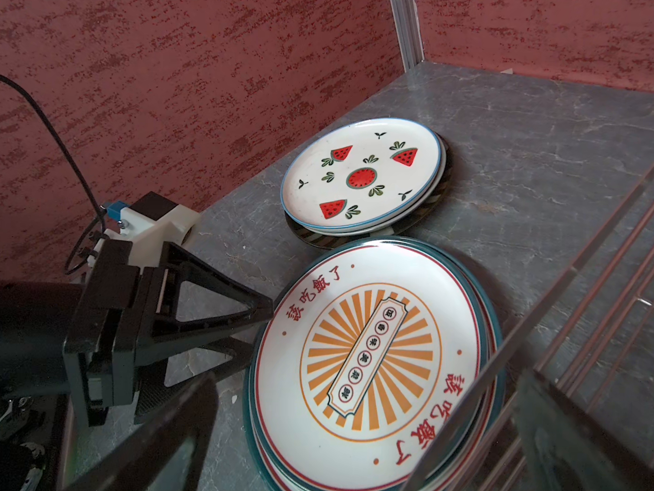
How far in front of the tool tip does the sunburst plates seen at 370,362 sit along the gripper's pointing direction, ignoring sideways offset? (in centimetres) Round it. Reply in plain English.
That'd be 10 centimetres.
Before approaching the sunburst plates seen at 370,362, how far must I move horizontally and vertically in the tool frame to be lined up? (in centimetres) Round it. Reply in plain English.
Go 1 centimetre to the right and 11 centimetres down.
